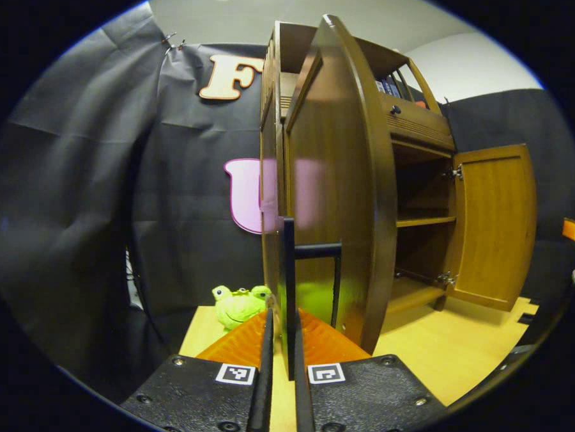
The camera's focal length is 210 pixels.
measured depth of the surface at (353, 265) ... 109 mm.
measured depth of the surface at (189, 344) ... 390 mm.
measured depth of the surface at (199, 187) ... 606 mm.
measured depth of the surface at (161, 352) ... 430 mm.
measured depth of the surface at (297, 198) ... 256 mm.
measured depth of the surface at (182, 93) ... 543 mm.
